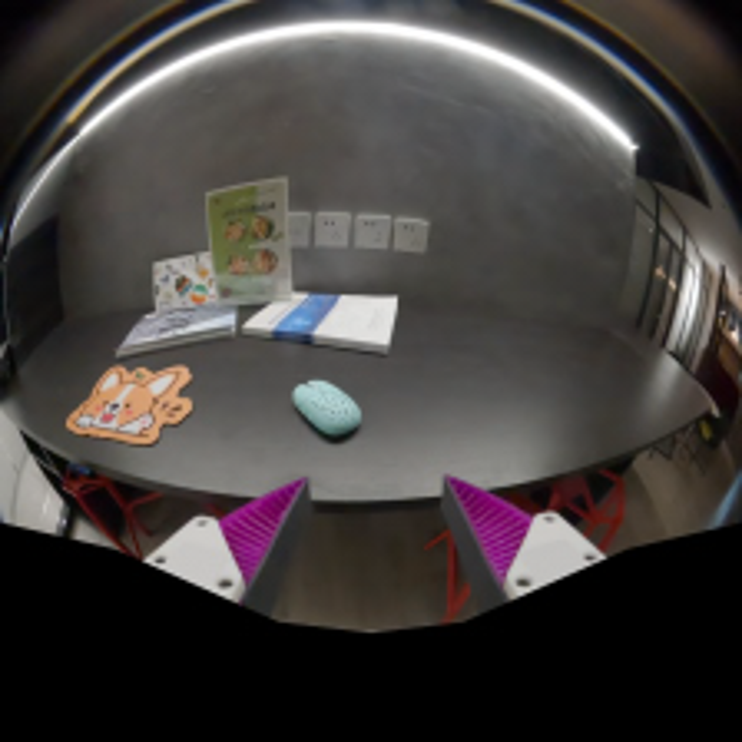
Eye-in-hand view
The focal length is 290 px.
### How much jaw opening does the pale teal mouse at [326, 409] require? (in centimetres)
5.7

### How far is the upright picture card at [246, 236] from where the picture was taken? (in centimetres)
59.2

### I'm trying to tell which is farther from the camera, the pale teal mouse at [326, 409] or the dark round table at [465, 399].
dark round table

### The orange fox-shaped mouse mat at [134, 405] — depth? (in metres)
0.332

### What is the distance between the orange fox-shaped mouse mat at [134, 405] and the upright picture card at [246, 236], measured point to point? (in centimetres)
46.0

